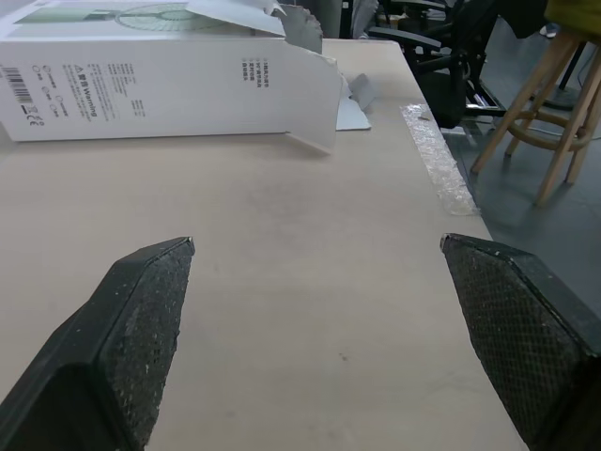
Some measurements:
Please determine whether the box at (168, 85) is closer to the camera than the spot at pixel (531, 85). yes
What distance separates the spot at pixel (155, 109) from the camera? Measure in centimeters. 31.6 centimeters
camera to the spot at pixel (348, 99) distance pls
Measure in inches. 16.6 inches
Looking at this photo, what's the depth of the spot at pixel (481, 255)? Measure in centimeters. 8.3 centimeters
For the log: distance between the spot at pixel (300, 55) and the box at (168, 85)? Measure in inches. 4.4 inches
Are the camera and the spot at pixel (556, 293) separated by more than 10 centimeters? no
